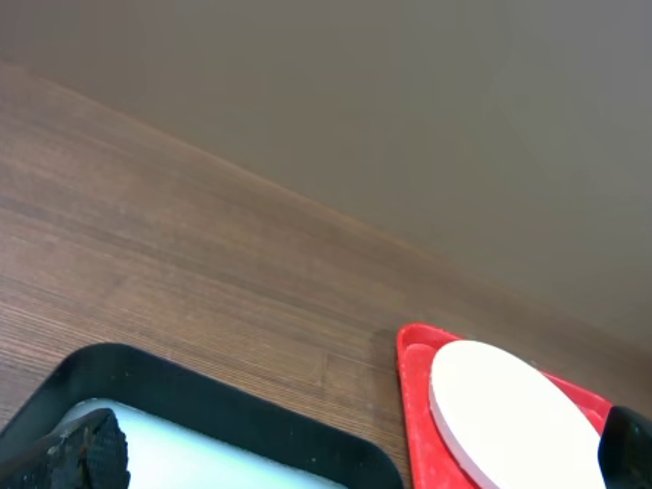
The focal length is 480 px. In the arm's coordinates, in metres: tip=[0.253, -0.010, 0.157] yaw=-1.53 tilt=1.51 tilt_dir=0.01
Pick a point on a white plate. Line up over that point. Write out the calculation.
White plate: pixel (520, 438)
Where the gripper would land: below the picture
Gap right in the picture ~ 0.237 m
Gap up in the picture ~ 0.215 m
Picture right, in the arm's axes = (cos(yaw), sin(yaw)) = (cos(-1.53), sin(-1.53)) = (0.041, -0.999)
Picture up, in the arm's axes = (-sin(yaw), cos(yaw)) = (0.999, 0.041)
Move = gap right * picture right + gap up * picture up = 0.237 * (0.041, -0.999) + 0.215 * (0.999, 0.041) = (0.225, -0.228) m
Goal = tip + move = (0.253, -0.010) + (0.225, -0.228) = (0.478, -0.238) m
Length of the move = sqrt(0.225**2 + (-0.228)**2) = 0.320 m
Lined up to begin with (within 0.02 m)? 0.320 >= 0.02, so no
